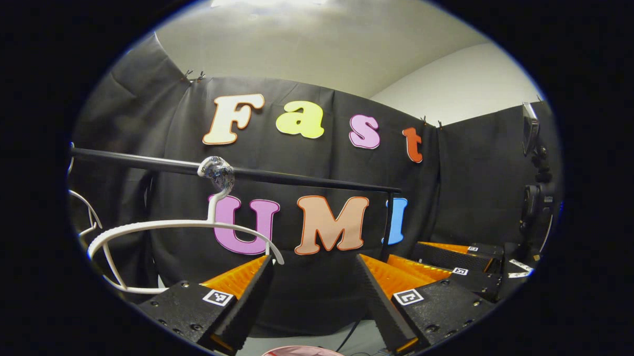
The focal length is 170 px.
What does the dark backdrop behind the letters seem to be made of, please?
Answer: Fabric, by the look of it.
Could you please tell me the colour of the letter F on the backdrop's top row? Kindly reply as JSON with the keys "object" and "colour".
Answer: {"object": "letter F", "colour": "cream with an orange edge"}
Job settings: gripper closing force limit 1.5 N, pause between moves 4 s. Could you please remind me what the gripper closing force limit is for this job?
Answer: 1.5 N
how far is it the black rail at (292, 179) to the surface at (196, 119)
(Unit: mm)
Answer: It's about 739 millimeters.
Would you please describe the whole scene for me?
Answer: A wide, round fisheye view shows a dark backdrop decorated with colourful letters in two rows. A horizontal rail runs in front of it, with a pale, curved hanger-like item at the left. Gripper jaws with orange inner parts and square printed markers reach in from the bottom.
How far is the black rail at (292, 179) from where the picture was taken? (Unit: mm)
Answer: It's 243 millimeters away.
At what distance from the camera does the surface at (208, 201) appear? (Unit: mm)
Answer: It's about 573 millimeters away.
